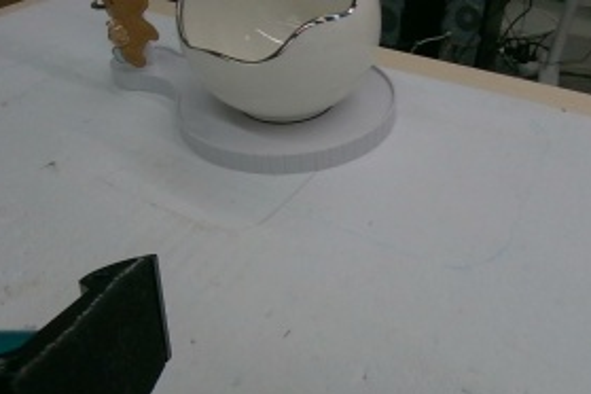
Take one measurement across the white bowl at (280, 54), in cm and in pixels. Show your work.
Real span ≈ 11.6 cm
Edges: (189, 61), (371, 61)
Apparent span = 371 - 189 = 182 px
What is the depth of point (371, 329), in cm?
22.2
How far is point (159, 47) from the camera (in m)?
0.418
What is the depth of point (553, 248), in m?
0.257
